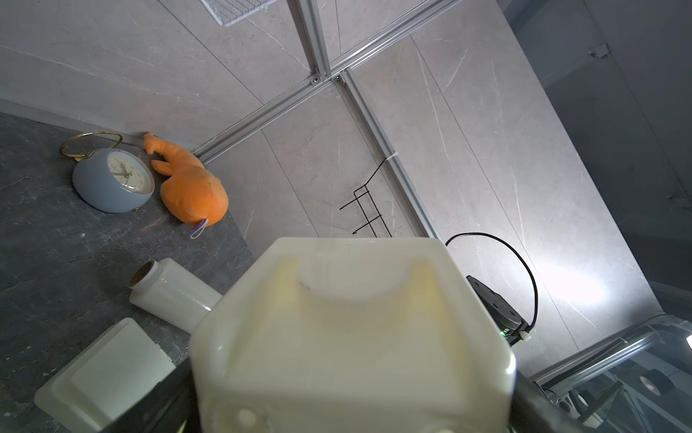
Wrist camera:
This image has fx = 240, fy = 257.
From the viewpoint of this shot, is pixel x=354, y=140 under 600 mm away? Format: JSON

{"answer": false}

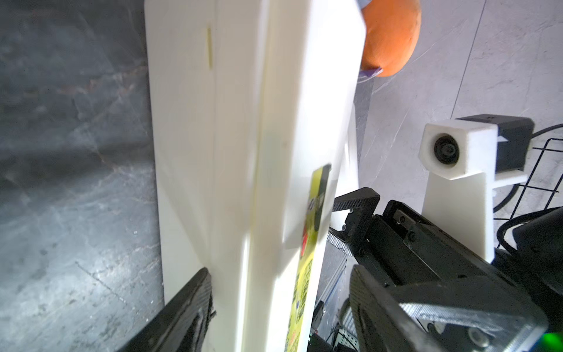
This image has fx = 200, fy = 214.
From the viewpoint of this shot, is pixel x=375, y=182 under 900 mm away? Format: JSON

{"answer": true}

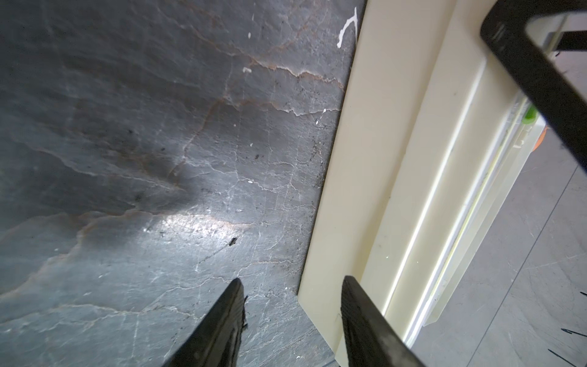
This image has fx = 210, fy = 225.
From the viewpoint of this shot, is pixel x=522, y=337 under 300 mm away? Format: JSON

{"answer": false}

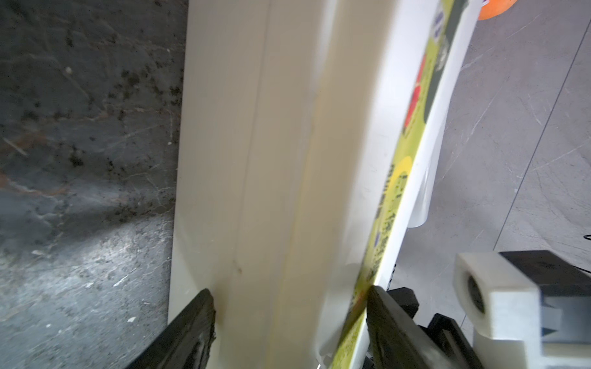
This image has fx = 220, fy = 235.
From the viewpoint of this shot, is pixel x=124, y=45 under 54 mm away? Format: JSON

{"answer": false}

